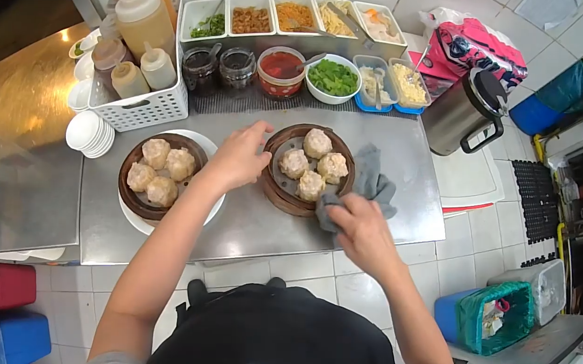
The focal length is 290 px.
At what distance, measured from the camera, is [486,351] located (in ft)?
2.778

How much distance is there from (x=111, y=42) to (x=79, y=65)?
15.7cm

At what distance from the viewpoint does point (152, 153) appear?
1.328ft

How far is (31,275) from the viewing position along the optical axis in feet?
3.230

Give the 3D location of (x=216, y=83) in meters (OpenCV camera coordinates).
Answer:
(-0.134, -0.188, 0.507)

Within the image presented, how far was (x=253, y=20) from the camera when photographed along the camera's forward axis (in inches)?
21.19

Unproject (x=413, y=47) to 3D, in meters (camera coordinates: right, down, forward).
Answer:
(0.310, -0.351, 0.627)

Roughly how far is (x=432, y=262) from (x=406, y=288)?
3.886ft

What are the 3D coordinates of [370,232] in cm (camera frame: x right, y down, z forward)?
(10.4, 6.3, 36.2)

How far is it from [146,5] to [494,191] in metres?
0.918

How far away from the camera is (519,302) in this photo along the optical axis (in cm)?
99.5

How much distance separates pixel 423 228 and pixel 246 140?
352 mm

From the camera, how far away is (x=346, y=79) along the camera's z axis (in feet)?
1.708

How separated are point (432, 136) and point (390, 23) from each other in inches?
11.43

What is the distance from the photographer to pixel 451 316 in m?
1.089

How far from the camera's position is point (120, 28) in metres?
0.343

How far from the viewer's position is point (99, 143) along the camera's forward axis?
1.402 feet
